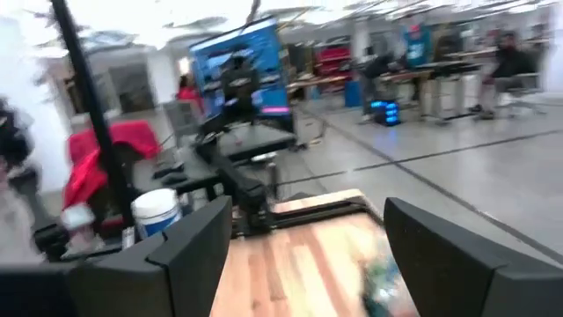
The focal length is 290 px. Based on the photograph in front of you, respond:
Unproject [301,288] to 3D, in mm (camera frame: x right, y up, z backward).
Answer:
(47, -305, -673)

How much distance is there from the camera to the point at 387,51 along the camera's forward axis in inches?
202.83

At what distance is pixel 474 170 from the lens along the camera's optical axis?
10.011 ft

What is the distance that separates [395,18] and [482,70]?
185.7 centimetres

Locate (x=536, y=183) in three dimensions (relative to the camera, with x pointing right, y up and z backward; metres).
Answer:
(2.395, -0.229, -2.662)

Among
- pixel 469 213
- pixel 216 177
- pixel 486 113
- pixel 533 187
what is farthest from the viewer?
pixel 486 113

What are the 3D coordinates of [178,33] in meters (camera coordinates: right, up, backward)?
(-1.845, 2.235, -5.069)

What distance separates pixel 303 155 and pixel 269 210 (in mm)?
3176

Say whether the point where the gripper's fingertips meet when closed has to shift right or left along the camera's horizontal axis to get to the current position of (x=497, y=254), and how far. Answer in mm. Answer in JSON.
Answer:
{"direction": "right", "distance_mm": 38}

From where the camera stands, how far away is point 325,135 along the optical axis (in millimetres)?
4949

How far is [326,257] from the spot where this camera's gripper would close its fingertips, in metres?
0.71

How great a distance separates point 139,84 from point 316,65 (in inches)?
134.49

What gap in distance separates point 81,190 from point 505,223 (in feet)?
9.46

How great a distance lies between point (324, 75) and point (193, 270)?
20.401 ft

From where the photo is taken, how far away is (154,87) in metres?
5.24

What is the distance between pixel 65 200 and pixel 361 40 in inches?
222.98

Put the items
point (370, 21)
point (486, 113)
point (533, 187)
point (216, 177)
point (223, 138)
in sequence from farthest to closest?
point (370, 21) > point (486, 113) > point (533, 187) > point (223, 138) > point (216, 177)

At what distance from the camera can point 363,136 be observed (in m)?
4.63

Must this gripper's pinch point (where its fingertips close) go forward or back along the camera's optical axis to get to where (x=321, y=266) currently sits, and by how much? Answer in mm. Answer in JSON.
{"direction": "forward", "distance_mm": 627}

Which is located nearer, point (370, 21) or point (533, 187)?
point (533, 187)

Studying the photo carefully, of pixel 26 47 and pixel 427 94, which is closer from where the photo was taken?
pixel 26 47

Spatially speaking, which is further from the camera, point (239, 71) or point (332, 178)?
point (332, 178)

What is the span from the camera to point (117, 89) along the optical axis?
201.96 inches

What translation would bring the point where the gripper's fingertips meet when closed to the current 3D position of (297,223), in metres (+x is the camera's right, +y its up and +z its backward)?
(0.042, -0.189, -0.821)

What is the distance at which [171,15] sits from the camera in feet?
16.20

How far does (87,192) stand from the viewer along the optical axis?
1509mm

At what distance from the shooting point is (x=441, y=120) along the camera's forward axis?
4812 mm
